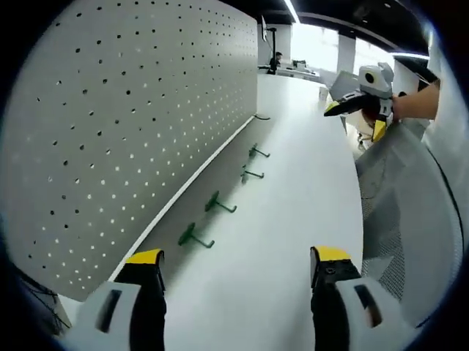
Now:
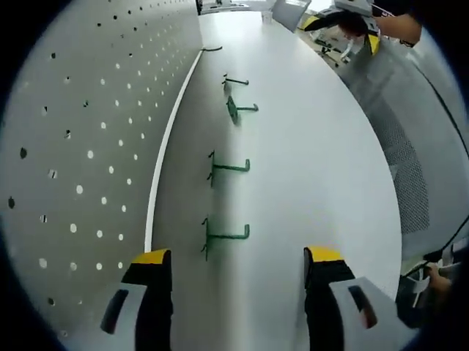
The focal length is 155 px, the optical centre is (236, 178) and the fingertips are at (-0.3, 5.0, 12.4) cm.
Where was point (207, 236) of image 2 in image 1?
[188, 235]
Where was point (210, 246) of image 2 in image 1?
[187, 241]
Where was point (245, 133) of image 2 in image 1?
[246, 190]
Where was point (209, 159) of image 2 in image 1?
[214, 194]
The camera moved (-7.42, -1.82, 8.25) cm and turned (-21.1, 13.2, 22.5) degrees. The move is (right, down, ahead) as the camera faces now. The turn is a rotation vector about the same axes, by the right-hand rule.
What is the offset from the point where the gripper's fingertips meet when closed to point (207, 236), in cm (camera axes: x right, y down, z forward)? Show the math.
In image 1: (188, 235)
Lens distortion: small
Corrected for the turn = (188, 235) rotated by (21.1, -13.2, -22.5) degrees = (167, 200)
Disparity in x = 167 - 207 = -40 px
Pixels from centre = 167 - 236 = -69 px
Depth = (focal length · move right - pixels from centre · move ahead) / disparity = (155 · (-7.42) - (-69) · 8.25) / (-40) = (-1150.1 - (-569.25)) / (-40) = -580.85 / (-40) = 14.5 cm
Right of the camera ≈ -2.9 cm
Down from the camera ≈ 5.8 cm
Offset = (right, down, depth) - fingertips = (-2.9, 5.8, 14.5) - (-0.3, 5.0, 12.4) = (-2.6, 0.8, 2.1) cm
Between the fingers? no
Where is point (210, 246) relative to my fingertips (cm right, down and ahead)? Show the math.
In image 1: (187, 241)
Lens distortion: small
Corrected for the turn = (187, 241) rotated by (21.1, -13.2, -22.5) degrees = (169, 205)
Disparity in x = 169 - 210 = -41 px
Pixels from centre = 169 - 236 = -67 px
Depth = (focal length · move right - pixels from centre · move ahead) / disparity = (155 · (-7.42) - (-67) · 8.25) / (-41) = (-1150.1 - (-552.75)) / (-41) = -597.35 / (-41) = 14.6 cm
Right of the camera ≈ -2.6 cm
Down from the camera ≈ 6.9 cm
Offset = (right, down, depth) - fingertips = (-2.6, 6.9, 14.6) - (-0.3, 5.0, 12.4) = (-2.3, 1.9, 2.2) cm
Between the fingers? no
